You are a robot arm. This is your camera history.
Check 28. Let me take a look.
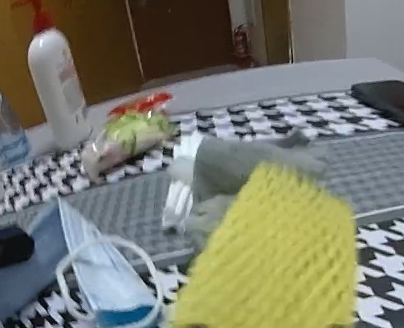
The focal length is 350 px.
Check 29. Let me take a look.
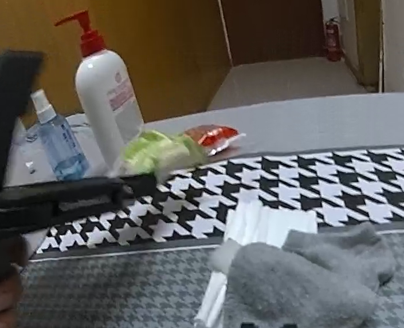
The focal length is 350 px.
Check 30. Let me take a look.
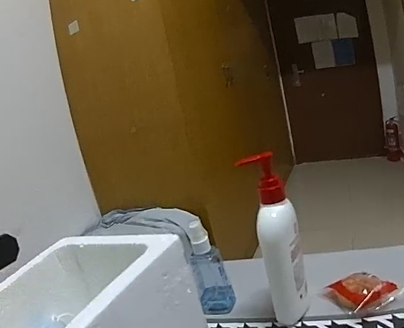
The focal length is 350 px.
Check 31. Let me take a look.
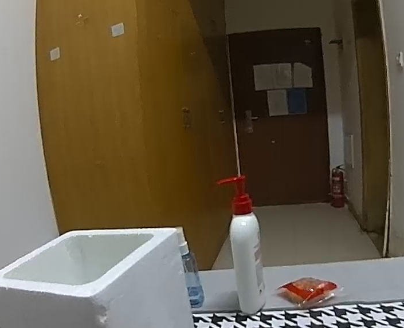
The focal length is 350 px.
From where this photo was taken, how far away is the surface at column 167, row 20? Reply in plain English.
Measured from the camera, the surface at column 167, row 20 is 76 inches away.
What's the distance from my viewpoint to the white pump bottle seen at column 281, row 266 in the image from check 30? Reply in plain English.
The white pump bottle seen at column 281, row 266 in the image from check 30 lies at roughly 14 inches from the camera.
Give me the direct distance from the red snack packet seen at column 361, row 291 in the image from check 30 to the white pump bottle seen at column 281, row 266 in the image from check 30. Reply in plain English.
The distance separating the red snack packet seen at column 361, row 291 in the image from check 30 and the white pump bottle seen at column 281, row 266 in the image from check 30 is roughly 4 inches.
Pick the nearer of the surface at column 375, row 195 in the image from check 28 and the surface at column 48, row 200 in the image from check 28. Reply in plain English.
Comparing the surface at column 375, row 195 in the image from check 28 with the surface at column 48, row 200 in the image from check 28, the nearer to the camera is the surface at column 375, row 195 in the image from check 28.
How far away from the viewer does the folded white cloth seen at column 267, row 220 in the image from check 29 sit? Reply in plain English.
From where the picture was taken, the folded white cloth seen at column 267, row 220 in the image from check 29 is about 10 inches away.
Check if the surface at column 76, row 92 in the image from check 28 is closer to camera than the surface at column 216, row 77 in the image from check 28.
yep
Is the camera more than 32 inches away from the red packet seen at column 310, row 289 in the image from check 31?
nope
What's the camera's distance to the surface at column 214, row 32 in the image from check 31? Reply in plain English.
The depth of the surface at column 214, row 32 in the image from check 31 is 127 inches.
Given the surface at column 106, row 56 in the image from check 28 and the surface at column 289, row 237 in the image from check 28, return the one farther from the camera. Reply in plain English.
Given the surface at column 106, row 56 in the image from check 28 and the surface at column 289, row 237 in the image from check 28, the farther one from the lens is the surface at column 106, row 56 in the image from check 28.
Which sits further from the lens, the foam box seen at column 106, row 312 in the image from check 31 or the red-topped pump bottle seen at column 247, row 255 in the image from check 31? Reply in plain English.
Between the foam box seen at column 106, row 312 in the image from check 31 and the red-topped pump bottle seen at column 247, row 255 in the image from check 31, the one that lies farther from the camera is the red-topped pump bottle.
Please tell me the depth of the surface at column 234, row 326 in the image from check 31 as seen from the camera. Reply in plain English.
Along the camera's viewing axis, the surface at column 234, row 326 in the image from check 31 is 18 inches out.
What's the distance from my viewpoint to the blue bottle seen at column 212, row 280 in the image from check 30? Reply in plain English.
The distance between the camera and the blue bottle seen at column 212, row 280 in the image from check 30 comes out to 17 inches.
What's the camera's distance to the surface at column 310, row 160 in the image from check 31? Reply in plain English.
Looking through the camera, the surface at column 310, row 160 in the image from check 31 is about 153 inches away.
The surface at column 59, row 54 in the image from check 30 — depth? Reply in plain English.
Looking through the camera, the surface at column 59, row 54 in the image from check 30 is about 63 inches away.
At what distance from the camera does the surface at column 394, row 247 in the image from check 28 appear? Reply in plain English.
The depth of the surface at column 394, row 247 in the image from check 28 is 7 inches.
